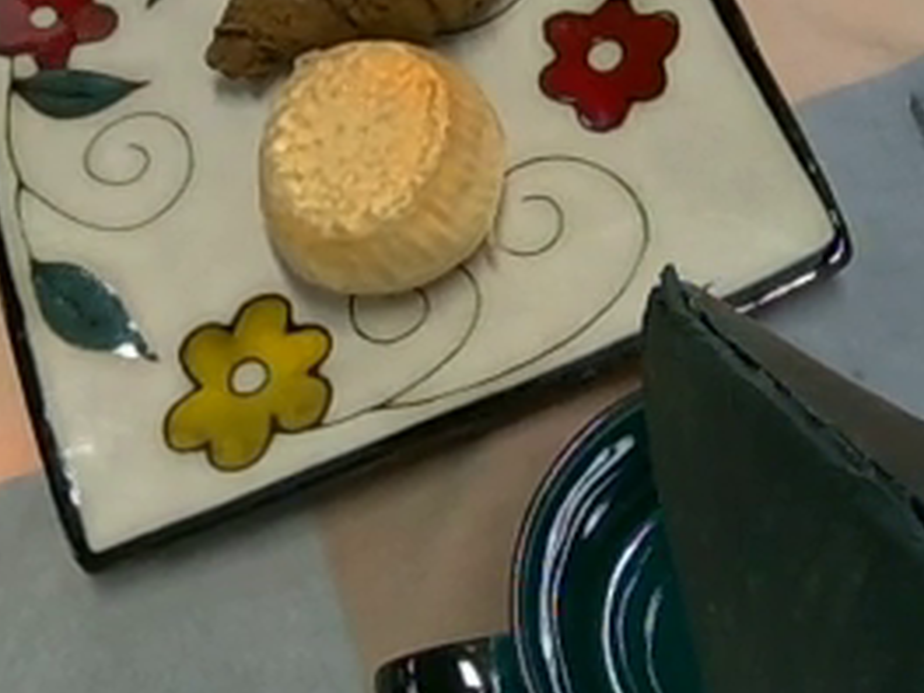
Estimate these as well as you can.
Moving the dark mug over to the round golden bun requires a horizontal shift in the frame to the left.
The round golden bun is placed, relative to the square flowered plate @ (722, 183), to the left in this shot.
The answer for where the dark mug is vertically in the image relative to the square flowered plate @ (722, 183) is down.
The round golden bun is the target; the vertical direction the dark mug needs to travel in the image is up.
